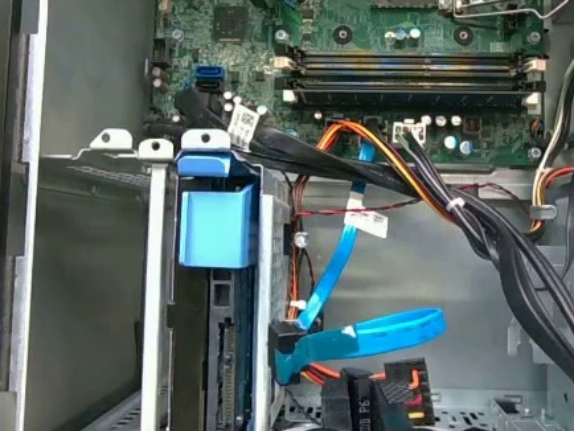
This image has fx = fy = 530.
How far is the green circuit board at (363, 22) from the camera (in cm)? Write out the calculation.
Physical size: about 24.0 cm
Edge pixels: (156, 22), (540, 22)
Size in pixels = 540 - 156 = 384 px
Distance = focal length * physical size / size in pixels = 530 * 24.0 / 384 = 33.1 cm
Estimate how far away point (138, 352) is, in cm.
31.9
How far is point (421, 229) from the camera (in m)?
0.34
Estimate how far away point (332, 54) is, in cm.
32.1
